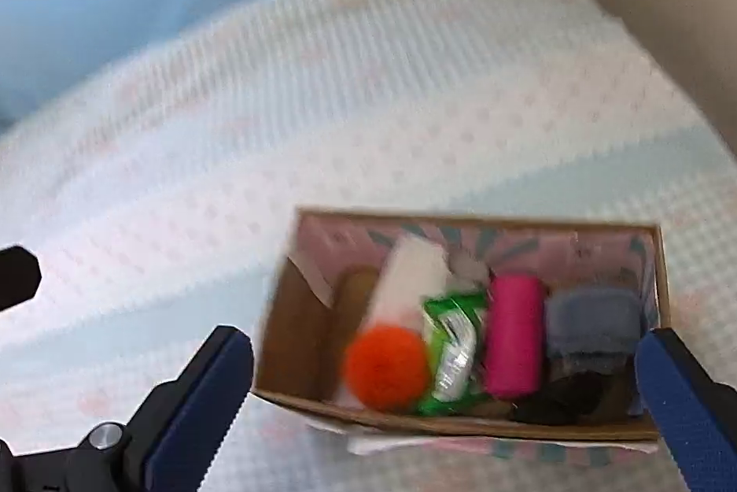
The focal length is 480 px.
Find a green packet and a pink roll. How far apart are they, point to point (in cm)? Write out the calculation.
Green packet: at (455, 342), depth ≈ 37.4 cm
Pink roll: at (514, 334), depth ≈ 36.1 cm
Gap across the image ≈ 4.6 cm
Depth gap = 37.4 − 36.1 = 1.3 cm
Distance = √(gap across the image² + depth gap²) = √(4.6² + 1.3²) = 4.8 cm
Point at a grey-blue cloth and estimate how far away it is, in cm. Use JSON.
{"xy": [593, 319], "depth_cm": 34.3}
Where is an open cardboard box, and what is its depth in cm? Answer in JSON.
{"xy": [290, 331], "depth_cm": 39.3}
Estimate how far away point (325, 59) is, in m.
0.672
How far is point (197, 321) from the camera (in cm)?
47.8
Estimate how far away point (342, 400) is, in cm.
41.0
